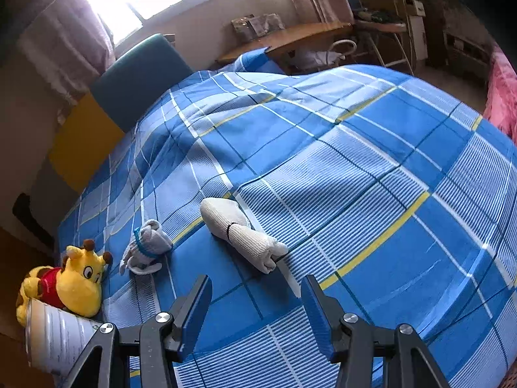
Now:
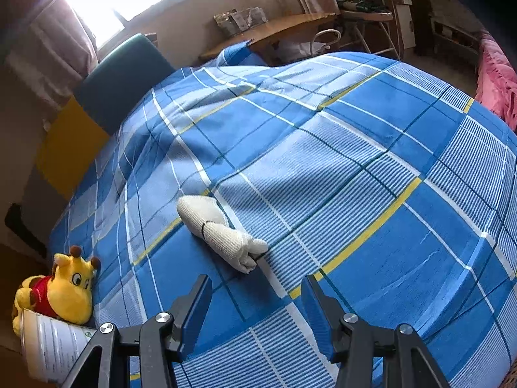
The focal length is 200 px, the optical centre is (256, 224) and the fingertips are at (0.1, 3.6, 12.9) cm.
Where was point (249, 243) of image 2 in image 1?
[273, 245]
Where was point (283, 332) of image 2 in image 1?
[299, 329]
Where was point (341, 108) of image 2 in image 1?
[357, 122]
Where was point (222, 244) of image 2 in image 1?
[248, 245]
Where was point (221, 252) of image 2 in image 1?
[245, 252]
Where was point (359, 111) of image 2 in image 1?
[375, 126]
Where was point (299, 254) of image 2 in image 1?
[317, 258]
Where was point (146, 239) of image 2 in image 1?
[164, 237]
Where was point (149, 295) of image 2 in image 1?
[164, 292]
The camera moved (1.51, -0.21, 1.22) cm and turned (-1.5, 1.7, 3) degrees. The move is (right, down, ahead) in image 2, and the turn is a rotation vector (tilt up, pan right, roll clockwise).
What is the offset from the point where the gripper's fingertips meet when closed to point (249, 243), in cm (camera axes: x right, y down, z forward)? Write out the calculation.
In image 1: (273, 245)
Lens distortion: small
Corrected for the turn = (273, 245) rotated by (1.5, -1.7, -3) degrees = (268, 239)
Parallax in x = 268 - 249 = 19 px
Pixels from centre = 268 - 256 = 12 px
Depth = (focal length * move right - pixels from centre * move ahead) / parallax = (200 * 1.51 - 12 * 1.22) / 19 = (302 - 14.64) / 19 = 287.36 / 19 = 15.1 cm
Right of the camera = (x - centre x) * depth / focal length = (249 - 256) * 15.1 / 200 = -0.5 cm
Down from the camera = (y - centre y) * depth / focal length = (243 - 224) * 15.1 / 200 = 1.4 cm
Offset = (right, down, depth) - fingertips = (-0.5, 1.4, 15.1) - (0.1, 3.6, 12.9) = (-0.6, -2.2, 2.2) cm
Is that point where the fingertips would close? no
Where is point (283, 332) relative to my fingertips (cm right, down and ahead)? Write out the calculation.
In image 1: (299, 329)
Lens distortion: too large to triangulate
Depth by eye ≈ 14.3 cm
Right of the camera ≈ 2.2 cm
Down from the camera ≈ 8.6 cm
Offset = (right, down, depth) - fingertips = (2.2, 8.6, 14.3) - (0.1, 3.6, 12.9) = (2.1, 5.0, 1.4) cm
Is that point where the fingertips would close? no
